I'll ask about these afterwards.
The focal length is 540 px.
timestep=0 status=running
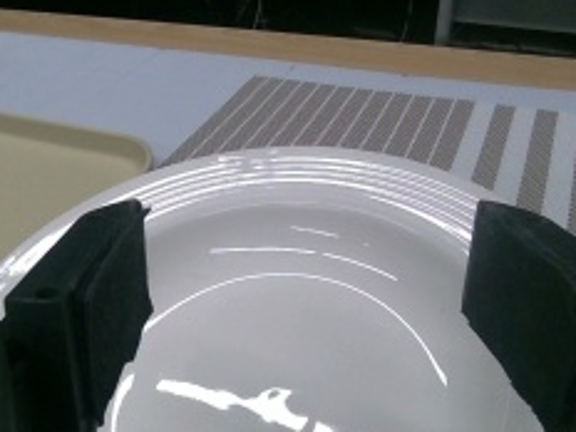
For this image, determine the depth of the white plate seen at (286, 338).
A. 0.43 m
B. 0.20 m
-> B
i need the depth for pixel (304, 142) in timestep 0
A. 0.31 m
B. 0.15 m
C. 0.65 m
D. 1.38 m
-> A
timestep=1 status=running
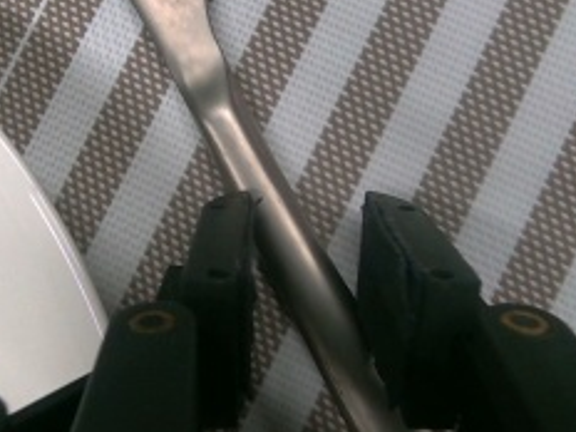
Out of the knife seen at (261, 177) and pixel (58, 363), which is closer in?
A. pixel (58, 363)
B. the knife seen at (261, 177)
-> A
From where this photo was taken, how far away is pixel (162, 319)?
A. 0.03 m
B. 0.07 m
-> B
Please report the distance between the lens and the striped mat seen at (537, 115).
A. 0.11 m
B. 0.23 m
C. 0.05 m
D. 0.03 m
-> A
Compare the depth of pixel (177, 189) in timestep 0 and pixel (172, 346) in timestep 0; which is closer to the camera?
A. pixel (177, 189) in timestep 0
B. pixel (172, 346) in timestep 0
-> B
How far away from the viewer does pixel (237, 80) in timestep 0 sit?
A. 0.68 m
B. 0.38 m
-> B
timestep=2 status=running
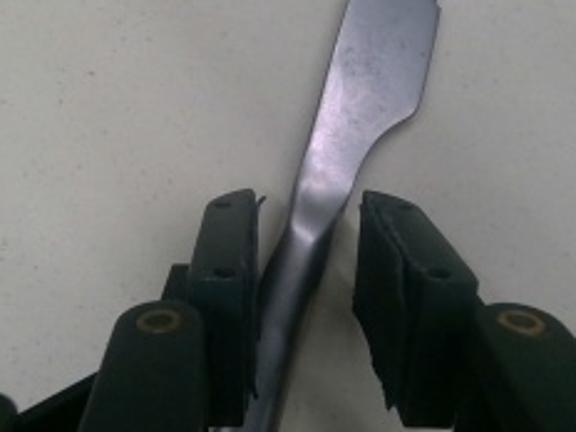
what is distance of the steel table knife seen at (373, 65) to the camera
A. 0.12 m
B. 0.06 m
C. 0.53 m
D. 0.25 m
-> A
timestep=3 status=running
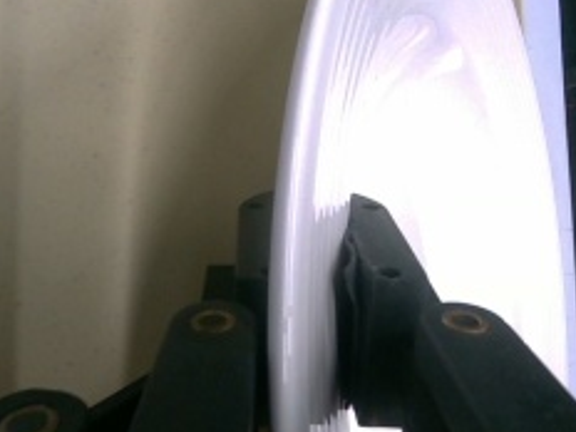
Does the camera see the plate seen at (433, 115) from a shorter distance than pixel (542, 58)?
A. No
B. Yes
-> B
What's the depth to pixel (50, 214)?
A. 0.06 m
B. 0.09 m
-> B
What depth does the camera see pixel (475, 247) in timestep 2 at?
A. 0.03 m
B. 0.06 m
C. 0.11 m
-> C
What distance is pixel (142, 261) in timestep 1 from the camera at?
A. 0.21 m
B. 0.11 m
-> B
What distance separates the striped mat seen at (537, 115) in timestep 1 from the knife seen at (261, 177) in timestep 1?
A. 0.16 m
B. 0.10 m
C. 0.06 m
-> C
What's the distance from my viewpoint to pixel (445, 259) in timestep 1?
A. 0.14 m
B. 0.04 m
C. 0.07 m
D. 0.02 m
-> C
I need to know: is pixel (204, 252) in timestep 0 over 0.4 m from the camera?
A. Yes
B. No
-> B
